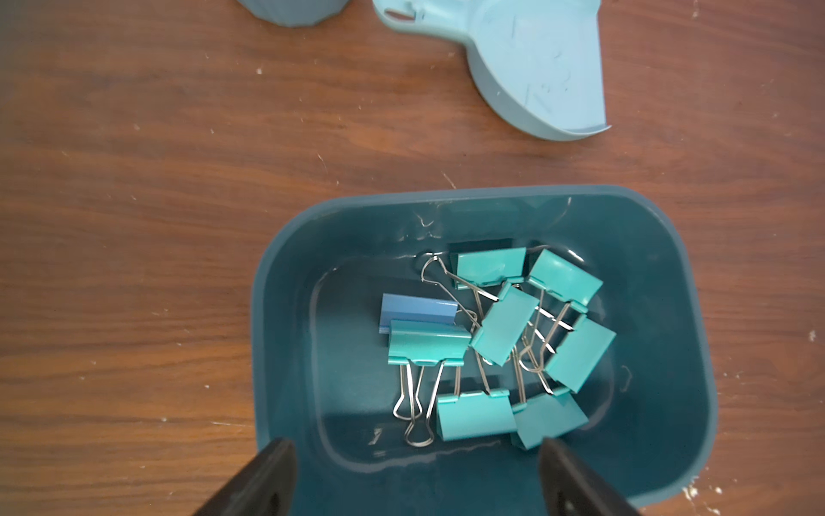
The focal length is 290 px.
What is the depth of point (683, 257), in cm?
18.0
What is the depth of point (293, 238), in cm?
14.0
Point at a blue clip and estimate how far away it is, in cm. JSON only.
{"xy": [399, 307], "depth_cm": 19.4}
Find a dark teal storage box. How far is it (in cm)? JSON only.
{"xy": [342, 255], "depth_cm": 19.8}
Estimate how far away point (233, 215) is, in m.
0.201
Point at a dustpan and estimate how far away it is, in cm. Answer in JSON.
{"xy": [531, 41], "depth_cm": 24.6}
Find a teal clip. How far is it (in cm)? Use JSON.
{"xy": [557, 276], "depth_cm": 21.4}
